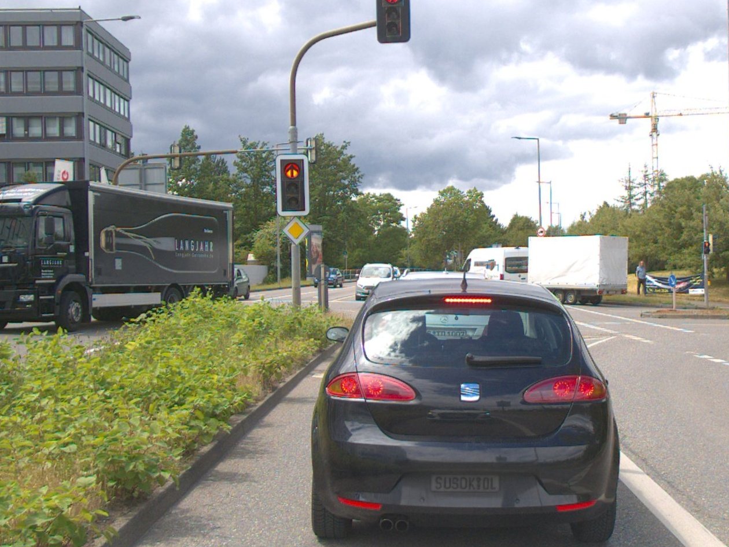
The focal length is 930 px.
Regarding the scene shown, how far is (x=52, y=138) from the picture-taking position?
244 ft

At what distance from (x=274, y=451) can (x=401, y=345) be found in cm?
291

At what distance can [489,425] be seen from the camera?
468 cm

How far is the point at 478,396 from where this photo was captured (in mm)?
4730

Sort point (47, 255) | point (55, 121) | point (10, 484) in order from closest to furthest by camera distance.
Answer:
point (10, 484)
point (47, 255)
point (55, 121)

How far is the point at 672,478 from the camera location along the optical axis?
22.4 feet

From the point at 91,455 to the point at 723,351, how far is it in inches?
568

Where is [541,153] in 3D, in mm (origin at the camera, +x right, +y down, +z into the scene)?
(12513, -8122, 65494)

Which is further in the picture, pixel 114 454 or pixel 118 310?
pixel 118 310

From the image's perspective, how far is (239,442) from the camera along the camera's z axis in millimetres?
8198

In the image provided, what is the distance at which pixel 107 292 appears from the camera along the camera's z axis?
2424 centimetres

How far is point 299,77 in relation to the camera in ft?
61.6

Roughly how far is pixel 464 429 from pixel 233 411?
12.1 feet

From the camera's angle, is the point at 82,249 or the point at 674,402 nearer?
the point at 674,402

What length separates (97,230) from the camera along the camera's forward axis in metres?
23.6

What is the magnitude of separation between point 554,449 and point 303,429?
4.64 metres

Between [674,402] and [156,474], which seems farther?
[674,402]

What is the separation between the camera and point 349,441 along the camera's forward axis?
4.84 metres

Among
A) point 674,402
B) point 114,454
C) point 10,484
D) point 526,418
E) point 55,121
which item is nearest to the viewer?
point 526,418

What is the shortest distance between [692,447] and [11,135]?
73.5 m

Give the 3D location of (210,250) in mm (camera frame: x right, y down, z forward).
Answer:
(-4629, -655, 28690)

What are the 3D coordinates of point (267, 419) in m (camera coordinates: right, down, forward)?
(-0.98, 1.40, 9.52)

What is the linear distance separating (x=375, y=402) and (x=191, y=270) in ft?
76.2
